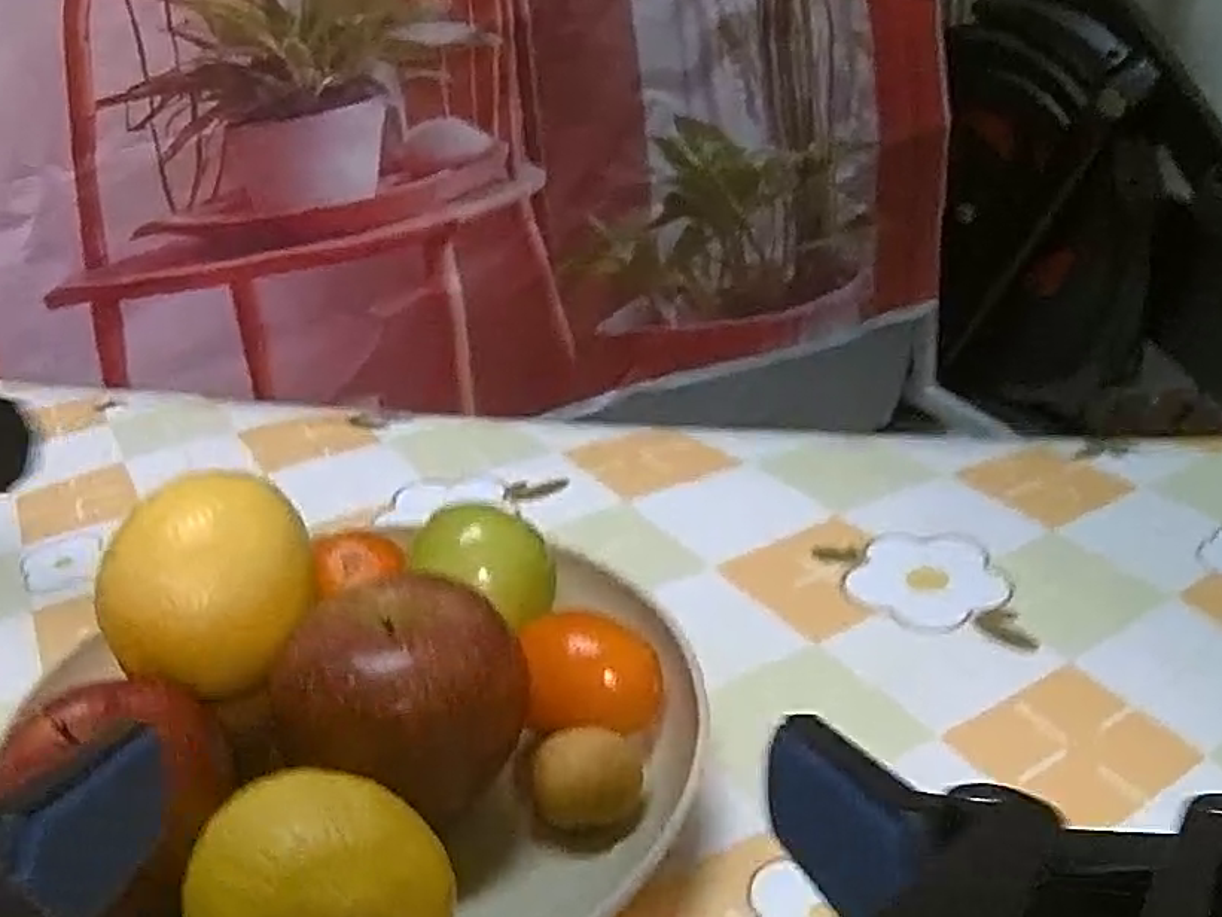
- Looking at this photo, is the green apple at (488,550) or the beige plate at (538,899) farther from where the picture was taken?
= green apple
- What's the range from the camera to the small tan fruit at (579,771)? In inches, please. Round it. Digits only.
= 10
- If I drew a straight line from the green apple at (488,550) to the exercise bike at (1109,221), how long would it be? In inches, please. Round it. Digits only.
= 41
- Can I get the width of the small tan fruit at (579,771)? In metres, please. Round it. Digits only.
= 0.03
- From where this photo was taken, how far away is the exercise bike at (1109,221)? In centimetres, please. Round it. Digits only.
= 105
